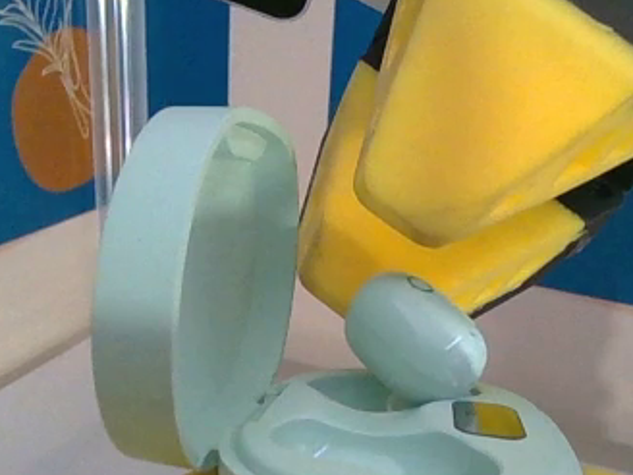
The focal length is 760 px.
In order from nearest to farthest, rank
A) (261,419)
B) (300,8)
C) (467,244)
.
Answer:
(261,419) < (467,244) < (300,8)

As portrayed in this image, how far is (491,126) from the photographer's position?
95mm

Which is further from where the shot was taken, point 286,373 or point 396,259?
point 286,373

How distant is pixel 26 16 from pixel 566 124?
70.8cm

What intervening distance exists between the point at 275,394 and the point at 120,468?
579mm

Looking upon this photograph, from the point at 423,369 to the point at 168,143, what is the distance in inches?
1.65

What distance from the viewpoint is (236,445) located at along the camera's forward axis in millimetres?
79

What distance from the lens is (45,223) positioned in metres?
0.782

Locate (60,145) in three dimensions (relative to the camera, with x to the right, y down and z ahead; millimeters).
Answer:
(-253, -91, 783)

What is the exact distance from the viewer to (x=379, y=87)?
4.47 inches

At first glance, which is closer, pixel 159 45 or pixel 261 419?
pixel 261 419

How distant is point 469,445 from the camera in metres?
0.079

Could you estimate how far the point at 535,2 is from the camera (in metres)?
0.094

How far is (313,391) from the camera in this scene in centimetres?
9.5

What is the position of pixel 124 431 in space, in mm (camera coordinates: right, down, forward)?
(-19, 19, 77)

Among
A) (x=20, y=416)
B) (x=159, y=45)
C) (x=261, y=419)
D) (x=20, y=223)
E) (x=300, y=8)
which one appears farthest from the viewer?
(x=159, y=45)

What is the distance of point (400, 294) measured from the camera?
0.096 meters

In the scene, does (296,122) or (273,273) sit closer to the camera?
(273,273)

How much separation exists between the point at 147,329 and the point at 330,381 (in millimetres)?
36

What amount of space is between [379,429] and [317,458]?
0.011 metres

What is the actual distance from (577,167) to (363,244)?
1.44 inches

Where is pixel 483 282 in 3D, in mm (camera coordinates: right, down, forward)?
(30, 8, 132)

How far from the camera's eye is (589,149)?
0.329 ft
